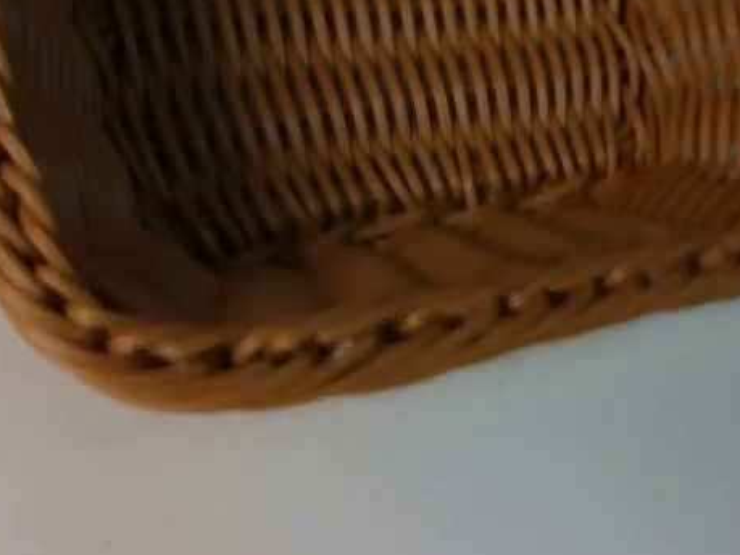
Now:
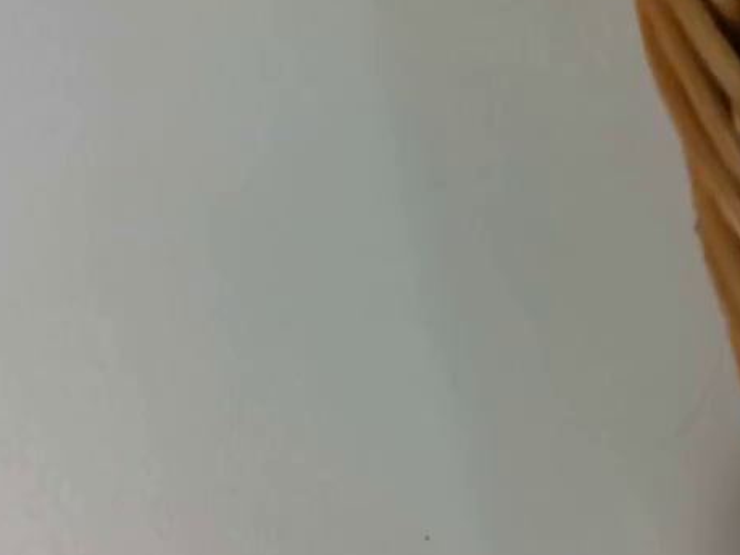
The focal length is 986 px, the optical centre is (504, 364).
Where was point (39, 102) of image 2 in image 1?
out of view
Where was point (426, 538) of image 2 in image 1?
out of view
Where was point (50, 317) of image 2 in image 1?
out of view
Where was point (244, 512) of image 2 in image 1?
out of view
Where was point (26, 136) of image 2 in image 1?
out of view
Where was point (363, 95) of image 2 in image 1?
out of view
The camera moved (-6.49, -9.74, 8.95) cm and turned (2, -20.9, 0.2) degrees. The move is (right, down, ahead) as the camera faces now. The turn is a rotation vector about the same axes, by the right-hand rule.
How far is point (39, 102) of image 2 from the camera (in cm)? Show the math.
Match in image 1: out of view, so can't triangulate
Estimated depth ≈ 17.1 cm
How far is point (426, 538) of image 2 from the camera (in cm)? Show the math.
Match in image 1: out of view, so can't triangulate
Estimated depth ≈ 16.4 cm
